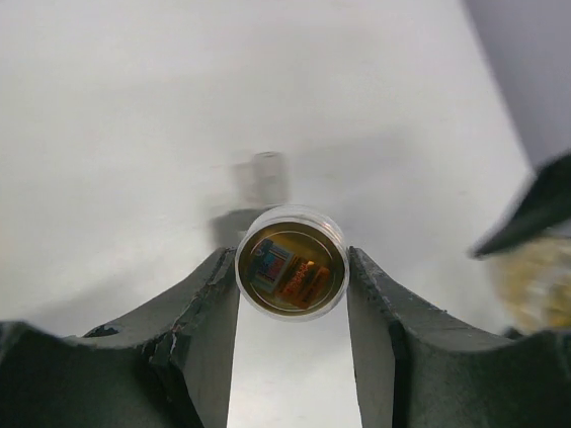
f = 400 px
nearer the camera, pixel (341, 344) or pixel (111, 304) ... pixel (111, 304)
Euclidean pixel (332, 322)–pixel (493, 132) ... 39.9 centimetres
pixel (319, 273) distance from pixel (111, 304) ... 16.5 centimetres
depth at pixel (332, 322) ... 32.8 centimetres
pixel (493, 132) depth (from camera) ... 55.3 centimetres
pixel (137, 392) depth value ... 5.6 centimetres
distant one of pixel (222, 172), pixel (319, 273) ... pixel (222, 172)
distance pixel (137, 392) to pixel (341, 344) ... 29.2 centimetres
